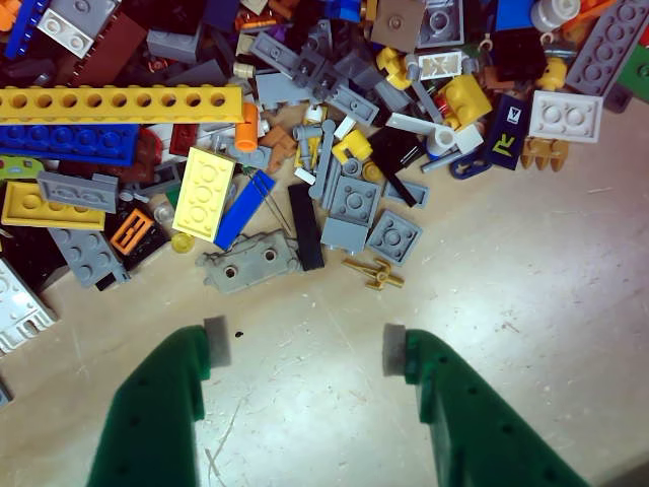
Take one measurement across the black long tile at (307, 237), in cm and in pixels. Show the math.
Real size: about 4.5 cm
Edge pixels: (300, 183), (312, 269)
Size in pixels = sqrt((312 - 300)^2 + (269 - 183)^2) = 87 px
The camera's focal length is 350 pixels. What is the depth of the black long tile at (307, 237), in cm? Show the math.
Depth = focal length * real size / size in pixels = 350 * 4.5 / 87 = 18.1 cm
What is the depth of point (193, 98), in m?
0.150
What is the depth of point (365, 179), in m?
0.177
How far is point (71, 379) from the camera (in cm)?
20.2
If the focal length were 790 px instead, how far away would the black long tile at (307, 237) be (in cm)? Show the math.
Depth = focal length * real size / size in pixels = 790 * 4.5 / 87 = 40.9 cm
